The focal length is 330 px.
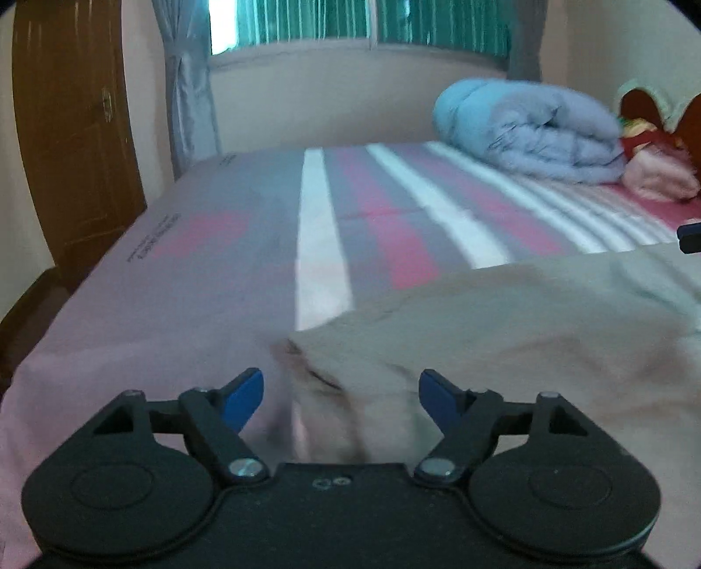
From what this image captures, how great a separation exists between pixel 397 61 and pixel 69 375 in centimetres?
161.6

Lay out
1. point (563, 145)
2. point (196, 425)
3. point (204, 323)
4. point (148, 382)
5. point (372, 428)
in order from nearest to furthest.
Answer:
point (196, 425), point (372, 428), point (148, 382), point (204, 323), point (563, 145)

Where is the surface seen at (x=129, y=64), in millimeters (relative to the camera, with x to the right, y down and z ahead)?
(-918, -997, 872)

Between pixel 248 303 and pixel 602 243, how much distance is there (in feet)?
1.67

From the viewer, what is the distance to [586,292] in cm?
28.2

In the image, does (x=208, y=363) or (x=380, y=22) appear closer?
(x=208, y=363)

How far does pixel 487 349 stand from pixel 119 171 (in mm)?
1532

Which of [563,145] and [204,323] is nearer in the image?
[204,323]

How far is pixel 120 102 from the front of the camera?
3.093ft

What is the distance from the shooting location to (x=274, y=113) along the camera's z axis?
1.23 metres

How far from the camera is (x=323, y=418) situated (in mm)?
191

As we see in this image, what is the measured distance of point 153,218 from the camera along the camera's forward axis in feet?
1.71

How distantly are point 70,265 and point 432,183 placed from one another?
1739 millimetres

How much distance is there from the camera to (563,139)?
66.1cm

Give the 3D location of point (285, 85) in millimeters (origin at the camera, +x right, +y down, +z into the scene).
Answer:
(-257, -924, 1175)

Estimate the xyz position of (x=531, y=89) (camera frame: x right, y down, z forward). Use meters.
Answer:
(0.484, -0.541, 0.608)

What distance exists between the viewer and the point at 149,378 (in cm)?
21.7

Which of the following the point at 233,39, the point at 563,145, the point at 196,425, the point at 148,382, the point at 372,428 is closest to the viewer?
the point at 196,425

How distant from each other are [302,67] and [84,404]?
145.7cm

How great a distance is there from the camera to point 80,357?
23.0 centimetres

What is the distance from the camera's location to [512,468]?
54 millimetres

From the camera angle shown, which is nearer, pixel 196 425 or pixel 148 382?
pixel 196 425

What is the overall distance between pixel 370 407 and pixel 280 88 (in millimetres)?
1417
